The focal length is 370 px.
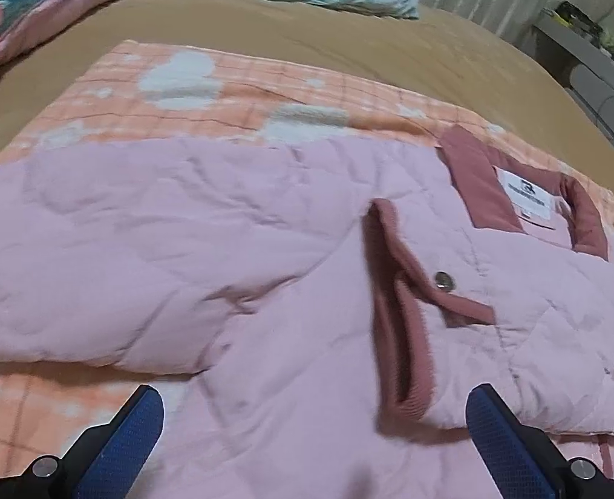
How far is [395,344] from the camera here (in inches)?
7.26

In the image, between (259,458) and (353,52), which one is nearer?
(259,458)

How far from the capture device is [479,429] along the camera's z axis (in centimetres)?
9.2

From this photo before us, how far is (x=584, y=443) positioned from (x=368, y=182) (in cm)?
26.3

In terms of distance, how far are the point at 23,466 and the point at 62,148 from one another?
0.763 ft

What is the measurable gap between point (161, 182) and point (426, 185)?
8.40 inches

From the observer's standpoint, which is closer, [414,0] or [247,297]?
[247,297]

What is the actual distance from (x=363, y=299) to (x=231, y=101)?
261 millimetres

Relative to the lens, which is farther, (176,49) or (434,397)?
(176,49)

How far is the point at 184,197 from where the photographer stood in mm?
226

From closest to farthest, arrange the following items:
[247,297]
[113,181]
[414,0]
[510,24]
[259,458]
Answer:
[259,458] < [247,297] < [113,181] < [414,0] < [510,24]

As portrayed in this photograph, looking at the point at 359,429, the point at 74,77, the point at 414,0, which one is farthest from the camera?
the point at 414,0

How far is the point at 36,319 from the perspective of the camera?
0.497 ft

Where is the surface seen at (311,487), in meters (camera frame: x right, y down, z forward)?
(0.002, 0.104, 0.140)

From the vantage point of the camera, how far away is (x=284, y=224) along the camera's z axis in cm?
23.4

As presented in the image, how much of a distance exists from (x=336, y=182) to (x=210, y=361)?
161mm

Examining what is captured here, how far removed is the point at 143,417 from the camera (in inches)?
3.61

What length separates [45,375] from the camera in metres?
0.16

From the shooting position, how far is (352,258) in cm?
23.1

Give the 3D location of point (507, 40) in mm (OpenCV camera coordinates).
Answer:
(1423, -1563, 2111)

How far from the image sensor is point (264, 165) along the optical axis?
0.26 metres

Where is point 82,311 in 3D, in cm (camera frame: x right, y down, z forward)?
(-11.3, 2.8, 16.1)

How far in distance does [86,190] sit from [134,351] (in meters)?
0.12
